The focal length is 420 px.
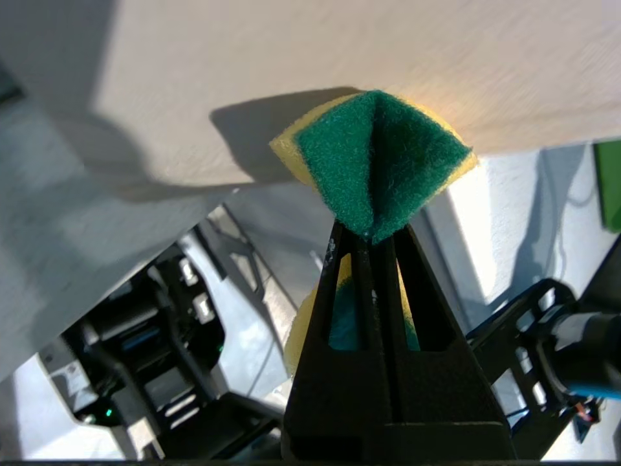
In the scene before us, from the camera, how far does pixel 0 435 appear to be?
748mm

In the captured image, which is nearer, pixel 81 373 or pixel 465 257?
pixel 465 257

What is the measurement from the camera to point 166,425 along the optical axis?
2.423 feet

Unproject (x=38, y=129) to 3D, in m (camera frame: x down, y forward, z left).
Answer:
(-0.048, 0.201, 0.128)

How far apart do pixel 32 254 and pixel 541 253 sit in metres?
0.53

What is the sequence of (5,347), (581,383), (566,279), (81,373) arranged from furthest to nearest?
(81,373), (566,279), (581,383), (5,347)

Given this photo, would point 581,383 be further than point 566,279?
No

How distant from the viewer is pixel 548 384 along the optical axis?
432 mm

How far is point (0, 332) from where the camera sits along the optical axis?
207 mm

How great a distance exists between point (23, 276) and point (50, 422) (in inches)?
29.11

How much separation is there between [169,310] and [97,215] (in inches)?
28.48

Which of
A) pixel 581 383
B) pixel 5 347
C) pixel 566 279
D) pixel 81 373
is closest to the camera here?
pixel 5 347

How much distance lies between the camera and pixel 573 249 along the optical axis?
577 mm

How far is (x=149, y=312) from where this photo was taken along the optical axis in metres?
0.88

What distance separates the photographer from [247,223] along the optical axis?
1.01m

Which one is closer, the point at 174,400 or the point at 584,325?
the point at 584,325

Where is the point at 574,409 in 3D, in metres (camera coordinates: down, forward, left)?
(0.199, 0.448, -0.298)

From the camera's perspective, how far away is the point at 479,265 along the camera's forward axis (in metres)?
0.44

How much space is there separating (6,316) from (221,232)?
0.78 m

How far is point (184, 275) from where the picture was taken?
3.038 feet

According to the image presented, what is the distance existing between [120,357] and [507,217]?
2.440 ft

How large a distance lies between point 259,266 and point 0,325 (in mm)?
843

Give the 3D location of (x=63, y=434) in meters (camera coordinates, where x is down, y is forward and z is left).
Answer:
(0.377, 0.789, 0.461)
